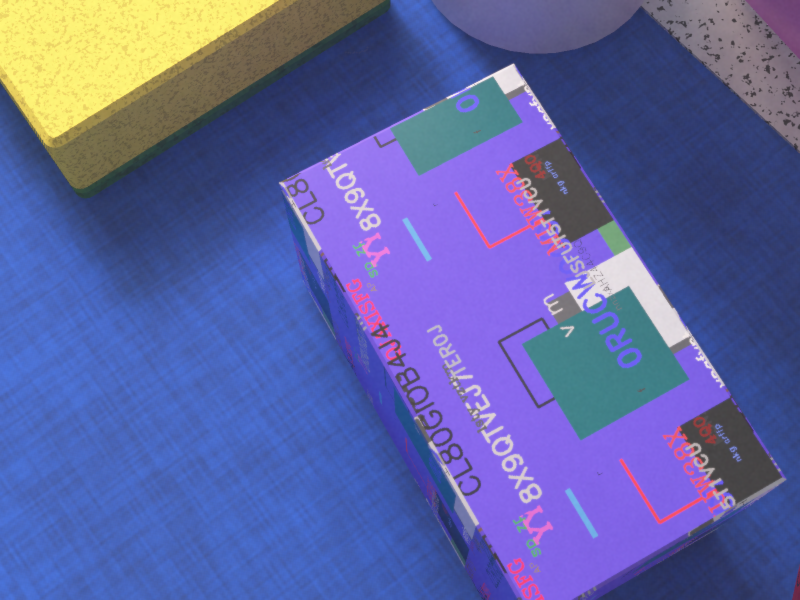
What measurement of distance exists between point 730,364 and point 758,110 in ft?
0.258

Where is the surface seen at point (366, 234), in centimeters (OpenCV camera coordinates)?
(-0.8, -1.5, 30.3)

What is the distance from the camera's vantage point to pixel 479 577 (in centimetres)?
32.7

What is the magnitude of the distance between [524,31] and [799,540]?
6.38 inches

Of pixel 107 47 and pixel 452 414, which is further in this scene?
pixel 107 47

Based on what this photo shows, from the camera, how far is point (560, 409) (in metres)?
0.290

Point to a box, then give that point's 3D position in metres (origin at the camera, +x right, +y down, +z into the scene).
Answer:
(520, 349), at (0.027, 0.011, 0.294)

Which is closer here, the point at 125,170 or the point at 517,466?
the point at 517,466

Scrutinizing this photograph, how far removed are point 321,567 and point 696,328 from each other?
12.3 cm

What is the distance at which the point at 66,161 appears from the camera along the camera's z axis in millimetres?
360

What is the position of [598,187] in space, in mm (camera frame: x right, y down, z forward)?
(58, -33, 385)

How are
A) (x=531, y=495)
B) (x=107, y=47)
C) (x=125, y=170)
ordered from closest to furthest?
(x=531, y=495)
(x=107, y=47)
(x=125, y=170)

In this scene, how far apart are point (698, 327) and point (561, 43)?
9.4 centimetres

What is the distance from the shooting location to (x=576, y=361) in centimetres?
29.3

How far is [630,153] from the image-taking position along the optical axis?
1.273 ft

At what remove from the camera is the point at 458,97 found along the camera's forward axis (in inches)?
12.36

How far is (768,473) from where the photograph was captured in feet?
0.933

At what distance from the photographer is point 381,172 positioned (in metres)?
0.308
